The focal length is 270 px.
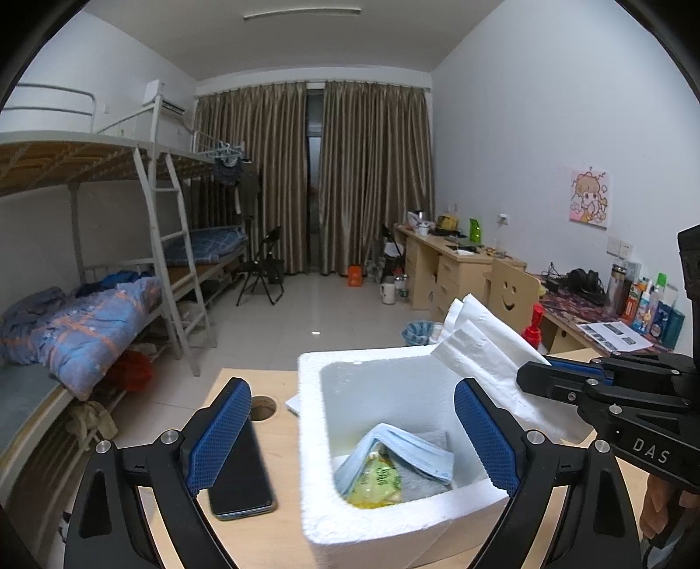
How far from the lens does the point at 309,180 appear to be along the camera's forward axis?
3.28 meters

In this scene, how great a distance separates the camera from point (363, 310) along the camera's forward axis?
2562 mm

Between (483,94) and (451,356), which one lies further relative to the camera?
(483,94)

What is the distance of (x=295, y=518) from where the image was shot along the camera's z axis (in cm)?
21.5

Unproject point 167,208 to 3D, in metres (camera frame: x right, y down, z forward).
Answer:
(-2.243, -1.164, 2.565)

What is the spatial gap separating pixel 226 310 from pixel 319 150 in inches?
92.72

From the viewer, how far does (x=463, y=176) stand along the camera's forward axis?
2.40 m

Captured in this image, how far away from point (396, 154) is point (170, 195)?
292.8 centimetres

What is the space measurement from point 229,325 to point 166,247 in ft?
4.83

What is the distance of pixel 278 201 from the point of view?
10.489 ft

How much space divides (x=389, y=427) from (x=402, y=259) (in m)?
2.75

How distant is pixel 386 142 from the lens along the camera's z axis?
3.04 m

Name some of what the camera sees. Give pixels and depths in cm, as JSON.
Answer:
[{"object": "yellow pack", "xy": [379, 479], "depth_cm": 20.4}, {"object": "foam box", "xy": [350, 525], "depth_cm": 9.5}, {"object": "phone", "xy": [241, 477], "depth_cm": 24.6}, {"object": "grey cloth", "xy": [427, 479], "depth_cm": 19.9}, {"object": "mask", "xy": [396, 451], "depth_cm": 20.8}]

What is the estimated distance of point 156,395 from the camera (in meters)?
1.24

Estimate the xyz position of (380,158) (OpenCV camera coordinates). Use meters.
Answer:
(0.363, -1.866, 3.078)

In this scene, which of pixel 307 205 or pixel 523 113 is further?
pixel 307 205

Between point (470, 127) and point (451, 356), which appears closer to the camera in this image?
point (451, 356)

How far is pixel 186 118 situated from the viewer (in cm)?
247.4
